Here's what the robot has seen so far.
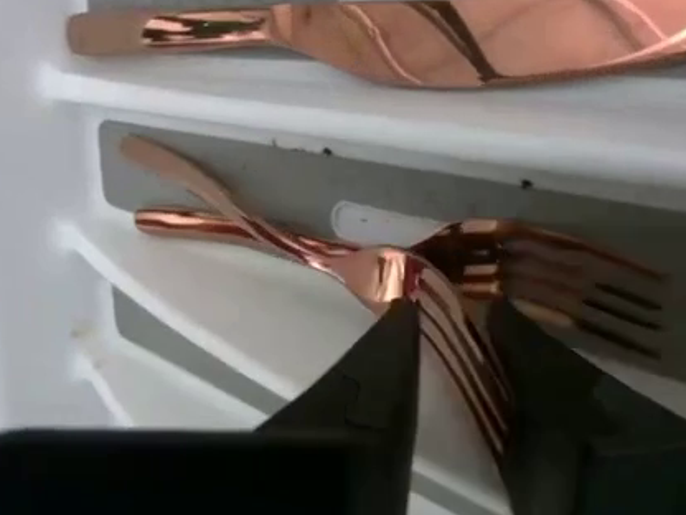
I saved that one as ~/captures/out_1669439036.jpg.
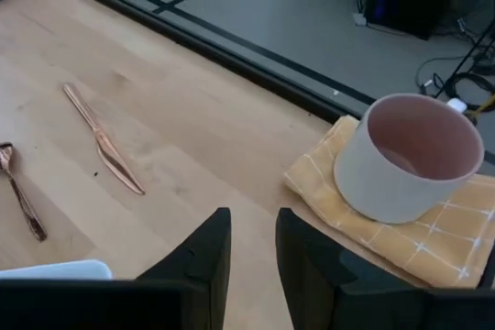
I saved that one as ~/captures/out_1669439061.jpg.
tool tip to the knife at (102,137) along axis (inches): 11
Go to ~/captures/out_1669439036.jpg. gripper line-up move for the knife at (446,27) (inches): 0 to the left / 2 up
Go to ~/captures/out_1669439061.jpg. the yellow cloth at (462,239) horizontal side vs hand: right
